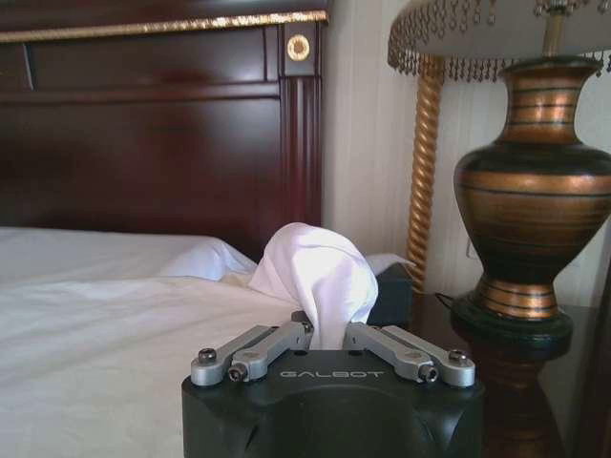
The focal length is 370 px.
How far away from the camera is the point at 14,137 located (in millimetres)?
862

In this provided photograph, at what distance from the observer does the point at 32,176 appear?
0.882 meters

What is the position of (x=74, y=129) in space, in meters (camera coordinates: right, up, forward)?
(-0.505, 0.230, 0.828)

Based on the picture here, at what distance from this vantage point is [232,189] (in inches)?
31.54

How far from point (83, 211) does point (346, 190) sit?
2.032ft

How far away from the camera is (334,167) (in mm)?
800

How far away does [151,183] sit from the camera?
0.828m

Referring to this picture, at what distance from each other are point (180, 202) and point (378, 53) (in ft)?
1.687

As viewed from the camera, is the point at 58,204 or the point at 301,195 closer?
the point at 301,195

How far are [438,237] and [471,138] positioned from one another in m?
0.203

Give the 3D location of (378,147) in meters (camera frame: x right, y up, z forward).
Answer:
(0.158, 0.175, 0.769)

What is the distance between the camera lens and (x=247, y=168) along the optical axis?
783mm

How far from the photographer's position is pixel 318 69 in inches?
27.02

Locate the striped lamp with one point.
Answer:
(534, 219)

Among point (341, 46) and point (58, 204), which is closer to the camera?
point (341, 46)

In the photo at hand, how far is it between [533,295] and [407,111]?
1.423 feet

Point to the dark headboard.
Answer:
(152,144)

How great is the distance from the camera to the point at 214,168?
793 mm
